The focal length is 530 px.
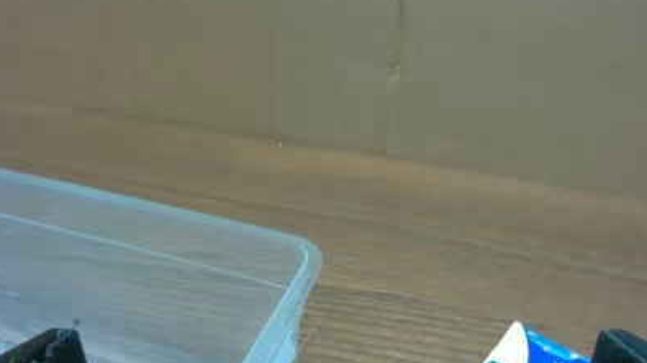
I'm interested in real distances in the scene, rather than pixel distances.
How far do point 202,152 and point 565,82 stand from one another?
16.43 inches

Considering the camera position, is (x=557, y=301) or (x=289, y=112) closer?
(x=557, y=301)

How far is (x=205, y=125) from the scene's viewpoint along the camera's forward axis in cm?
70.6

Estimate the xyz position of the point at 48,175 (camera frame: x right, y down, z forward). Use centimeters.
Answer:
(-29.0, -0.6, 56.1)

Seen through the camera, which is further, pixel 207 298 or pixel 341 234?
pixel 341 234

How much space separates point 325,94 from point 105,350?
0.39 m

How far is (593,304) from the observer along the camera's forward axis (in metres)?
0.41

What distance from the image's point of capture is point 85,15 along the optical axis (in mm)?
688

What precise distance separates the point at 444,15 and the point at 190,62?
320 mm

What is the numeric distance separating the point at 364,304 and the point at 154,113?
0.45m

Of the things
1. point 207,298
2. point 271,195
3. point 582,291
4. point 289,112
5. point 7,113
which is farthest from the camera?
point 7,113

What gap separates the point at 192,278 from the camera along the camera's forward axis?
0.33 meters

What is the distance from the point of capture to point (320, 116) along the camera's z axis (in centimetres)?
65.6

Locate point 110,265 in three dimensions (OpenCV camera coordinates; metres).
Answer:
(-0.138, 0.055, 0.348)

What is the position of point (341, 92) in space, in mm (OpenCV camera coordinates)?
(22, -108, 637)

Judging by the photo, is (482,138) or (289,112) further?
(289,112)

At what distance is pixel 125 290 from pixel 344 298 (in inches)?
6.19

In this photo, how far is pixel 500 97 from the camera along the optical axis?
1.927 feet

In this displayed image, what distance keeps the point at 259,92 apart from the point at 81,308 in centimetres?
36.3

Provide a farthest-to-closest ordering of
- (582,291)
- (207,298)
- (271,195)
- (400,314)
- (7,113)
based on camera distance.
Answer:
(7,113) → (271,195) → (582,291) → (400,314) → (207,298)

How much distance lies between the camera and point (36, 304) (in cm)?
38.2

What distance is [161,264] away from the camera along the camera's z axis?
13.08 inches

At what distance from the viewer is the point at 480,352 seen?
36.2 centimetres
